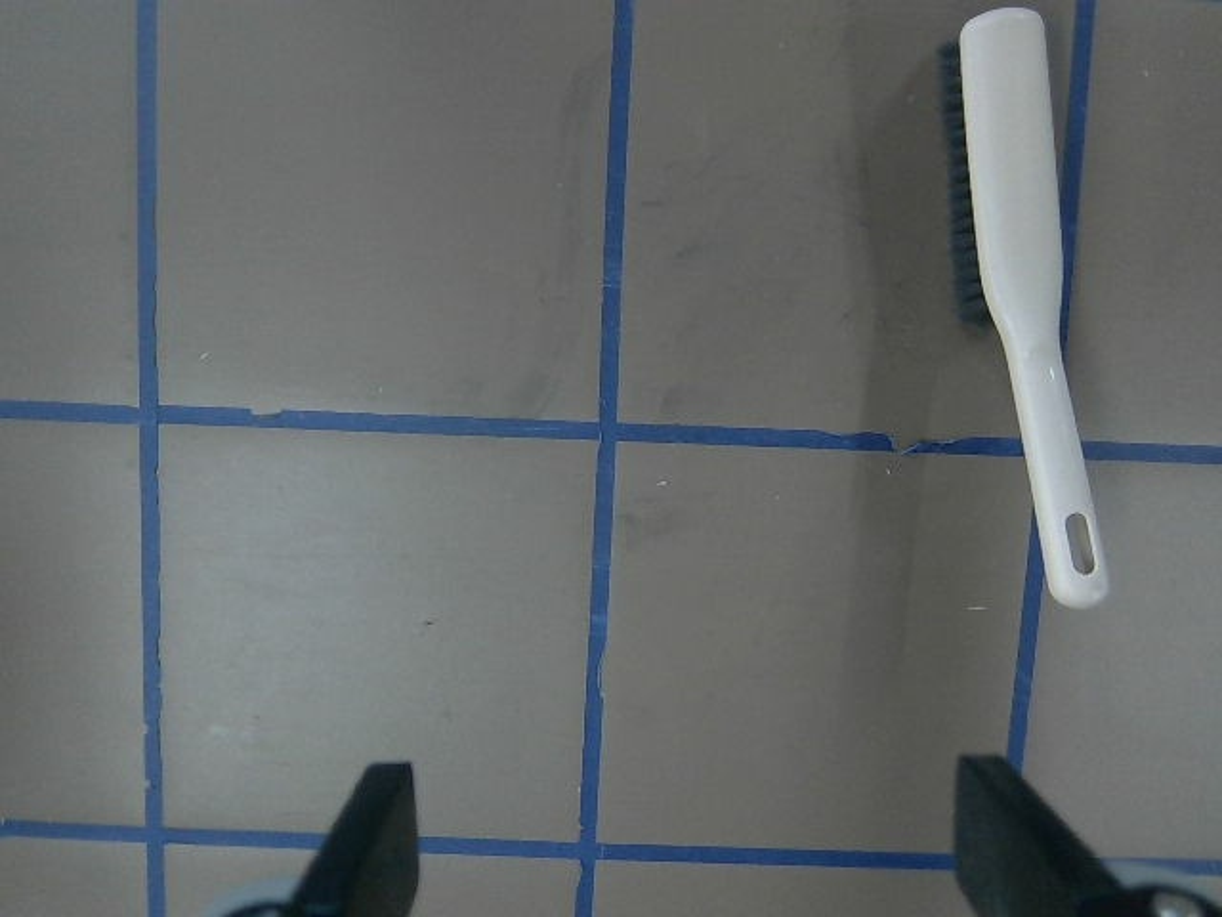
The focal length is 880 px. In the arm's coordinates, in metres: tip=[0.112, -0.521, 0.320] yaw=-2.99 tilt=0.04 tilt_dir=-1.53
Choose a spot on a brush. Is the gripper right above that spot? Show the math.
Brush: pixel (995, 75)
Going straight down, the gripper lands at: (637, 533)
Offset right in the image ~ 0.166 m
Offset up in the image ~ 0.219 m
Image right, in the arm's axes = (cos(yaw), sin(yaw)) = (cos(-2.99), sin(-2.99)) = (-0.989, -0.151)
Image up, in the arm's axes = (-sin(yaw), cos(yaw)) = (0.151, -0.989)
Move = offset right * image right + offset up * image up = 0.166 * (-0.989, -0.151) + 0.219 * (0.151, -0.989) = (-0.131, -0.242) m
New position = tip + move = (0.112, -0.521) + (-0.131, -0.242) = (-0.019, -0.763) m
Length of the move = sqrt((-0.131)**2 + (-0.242)**2) = 0.275 m
Lined up (within 0.02 m)? 0.275 >= 0.02, so no
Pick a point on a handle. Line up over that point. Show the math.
Handle: pixel (1075, 568)
Going straight down, the gripper lands at: (637, 533)
Offset right in the image ~ 0.198 m
Offset up in the image ~ -0.007 m
Image right, in the arm's axes = (cos(yaw), sin(yaw)) = (cos(-2.99), sin(-2.99)) = (-0.989, -0.151)
Image up, in the arm's axes = (-sin(yaw), cos(yaw)) = (0.151, -0.989)
Move = offset right * image right + offset up * image up = 0.198 * (-0.989, -0.151) + (-0.007) * (0.151, -0.989) = (-0.197, -0.023) m
New position = tip + move = (0.112, -0.521) + (-0.197, -0.023) = (-0.085, -0.544) m
Length of the move = sqrt((-0.197)**2 + (-0.023)**2) = 0.198 m
Lined up before moving (within 0.02 m)? 0.198 >= 0.02, so no
